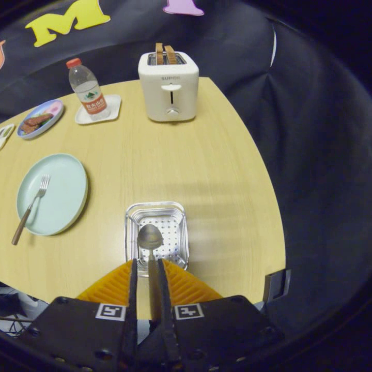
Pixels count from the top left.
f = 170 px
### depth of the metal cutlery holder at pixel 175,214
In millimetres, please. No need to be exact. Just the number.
299

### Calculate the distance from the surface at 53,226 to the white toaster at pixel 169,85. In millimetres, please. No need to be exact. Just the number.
411

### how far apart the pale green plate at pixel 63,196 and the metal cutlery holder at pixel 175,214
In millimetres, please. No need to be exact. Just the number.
245

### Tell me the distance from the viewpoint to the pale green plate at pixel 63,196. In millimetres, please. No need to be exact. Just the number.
284

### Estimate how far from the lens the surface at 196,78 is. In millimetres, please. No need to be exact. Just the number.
271

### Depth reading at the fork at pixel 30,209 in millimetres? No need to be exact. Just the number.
237

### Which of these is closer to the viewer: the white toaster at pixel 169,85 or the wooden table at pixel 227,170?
white toaster

